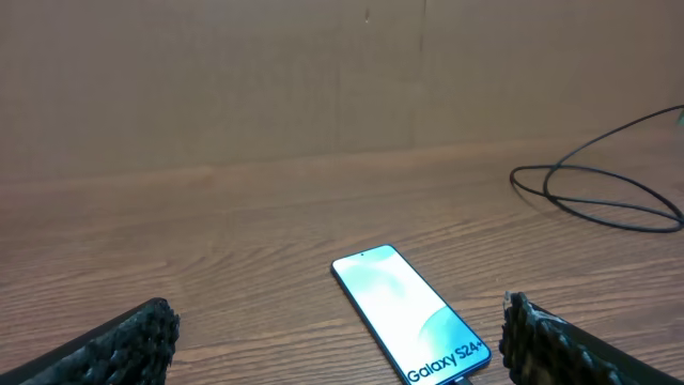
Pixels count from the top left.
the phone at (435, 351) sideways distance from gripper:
right 7.3 cm
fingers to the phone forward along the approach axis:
11.9 cm
